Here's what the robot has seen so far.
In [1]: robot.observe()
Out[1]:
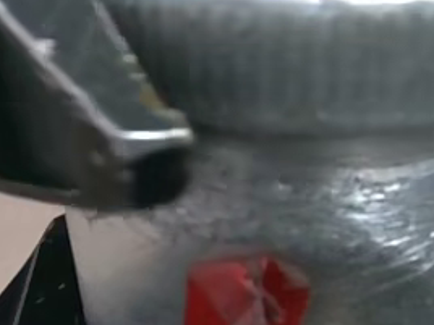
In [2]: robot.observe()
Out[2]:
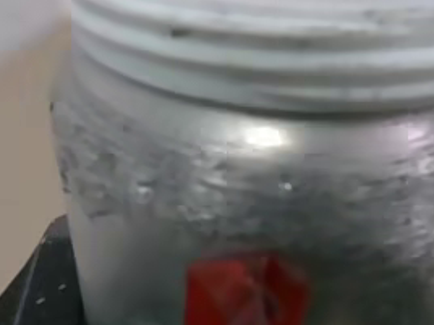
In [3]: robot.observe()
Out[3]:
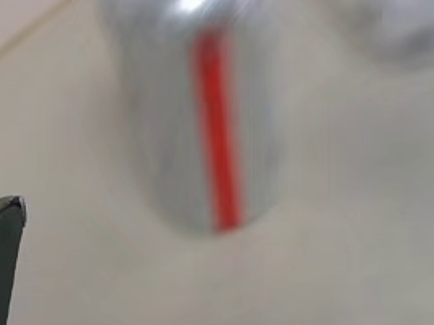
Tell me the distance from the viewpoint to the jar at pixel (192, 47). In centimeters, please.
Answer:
Measured from the camera, the jar at pixel (192, 47) is 16.9 cm away.
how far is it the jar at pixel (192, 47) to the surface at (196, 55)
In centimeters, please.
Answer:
The distance of the jar at pixel (192, 47) from the surface at (196, 55) is about 0.3 cm.
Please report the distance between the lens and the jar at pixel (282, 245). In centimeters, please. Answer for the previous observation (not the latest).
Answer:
The jar at pixel (282, 245) sits 5.5 cm from the camera.
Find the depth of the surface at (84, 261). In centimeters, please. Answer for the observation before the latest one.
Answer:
From the lens, the surface at (84, 261) is about 6.1 cm away.
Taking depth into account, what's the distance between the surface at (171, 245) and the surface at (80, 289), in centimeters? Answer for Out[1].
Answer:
The Euclidean distance from the surface at (171, 245) to the surface at (80, 289) measures 1.6 cm.
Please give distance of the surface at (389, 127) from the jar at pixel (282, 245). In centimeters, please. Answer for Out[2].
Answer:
The surface at (389, 127) and the jar at pixel (282, 245) sit about 1.3 cm from each other.
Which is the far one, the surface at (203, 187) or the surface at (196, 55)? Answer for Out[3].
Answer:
Out of the surface at (203, 187) and the surface at (196, 55), the one further from the camera is the surface at (203, 187).
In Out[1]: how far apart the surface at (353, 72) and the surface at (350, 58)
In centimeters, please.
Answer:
Going straight from the surface at (353, 72) to the surface at (350, 58) covers 0.1 cm.
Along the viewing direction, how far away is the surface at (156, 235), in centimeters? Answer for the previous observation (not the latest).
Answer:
Measured from the camera, the surface at (156, 235) is 5.6 cm away.
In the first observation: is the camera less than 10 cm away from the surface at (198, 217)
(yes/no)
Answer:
Yes.
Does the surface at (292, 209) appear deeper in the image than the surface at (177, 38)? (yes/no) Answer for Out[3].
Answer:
Yes.
